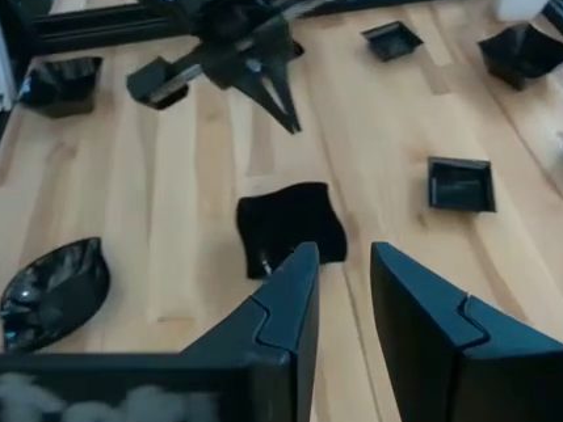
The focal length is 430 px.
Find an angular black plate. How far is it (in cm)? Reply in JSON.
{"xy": [522, 53], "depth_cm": 51.7}
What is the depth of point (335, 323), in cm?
35.5
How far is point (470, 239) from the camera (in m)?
0.395
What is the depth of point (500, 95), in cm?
50.6
